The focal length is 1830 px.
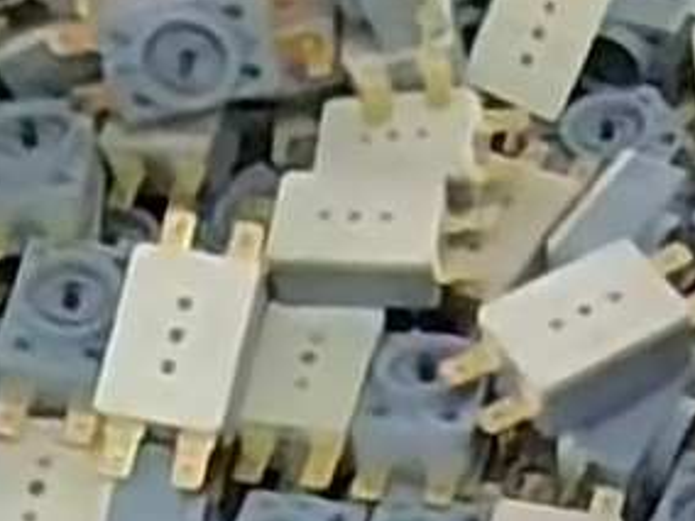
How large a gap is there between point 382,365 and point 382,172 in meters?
0.05

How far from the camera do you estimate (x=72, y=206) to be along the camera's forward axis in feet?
1.38

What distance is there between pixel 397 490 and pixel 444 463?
1.1 centimetres

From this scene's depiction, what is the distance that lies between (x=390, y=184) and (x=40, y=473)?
99 millimetres

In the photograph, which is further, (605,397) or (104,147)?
(104,147)

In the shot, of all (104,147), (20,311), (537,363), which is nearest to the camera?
(537,363)

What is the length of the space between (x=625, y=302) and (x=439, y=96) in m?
0.08

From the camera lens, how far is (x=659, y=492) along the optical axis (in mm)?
373

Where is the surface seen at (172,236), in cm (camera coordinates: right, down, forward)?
(-3.7, -0.5, 40.2)

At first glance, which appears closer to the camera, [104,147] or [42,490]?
[42,490]

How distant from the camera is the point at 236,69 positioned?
16.69 inches

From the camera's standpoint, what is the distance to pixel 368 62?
440mm

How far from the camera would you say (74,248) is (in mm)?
418

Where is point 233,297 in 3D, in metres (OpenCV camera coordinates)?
(-0.024, 0.008, 0.391)

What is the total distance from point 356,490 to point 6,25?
5.58 inches

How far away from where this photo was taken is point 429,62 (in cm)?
43.4

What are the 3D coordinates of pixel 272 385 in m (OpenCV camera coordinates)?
(-0.016, 0.027, 0.403)

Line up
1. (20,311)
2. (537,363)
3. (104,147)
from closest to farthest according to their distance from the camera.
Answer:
(537,363) < (20,311) < (104,147)

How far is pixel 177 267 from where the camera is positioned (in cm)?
39.5

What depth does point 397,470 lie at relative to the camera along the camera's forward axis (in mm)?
386

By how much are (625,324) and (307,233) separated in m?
0.08

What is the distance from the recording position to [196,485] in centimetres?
38.3
